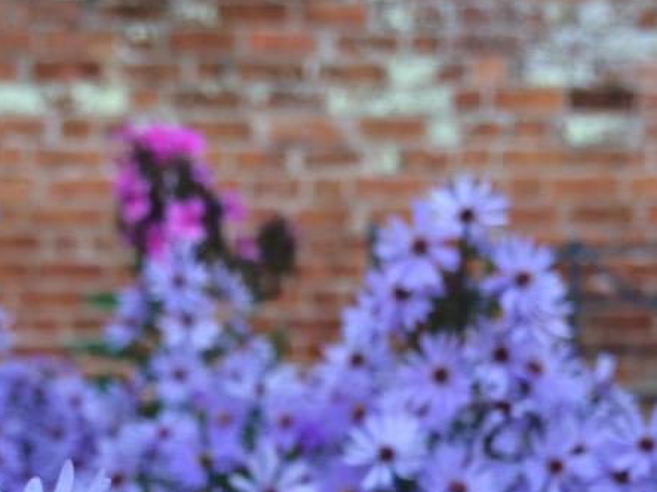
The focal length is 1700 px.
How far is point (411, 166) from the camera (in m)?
1.421
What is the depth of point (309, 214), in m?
1.427
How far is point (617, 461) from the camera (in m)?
0.637
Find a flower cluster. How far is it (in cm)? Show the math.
Location: (192, 208)
Edges: (122, 153), (282, 277)
Span in the image = sqrt((282 - 122)^2 + (277 - 153)^2) = 202 px
Actual span ≈ 13.4 cm
Depth = focal length * actual span / span in the image = 1700 * 13.4 / 202 = 112.8 cm
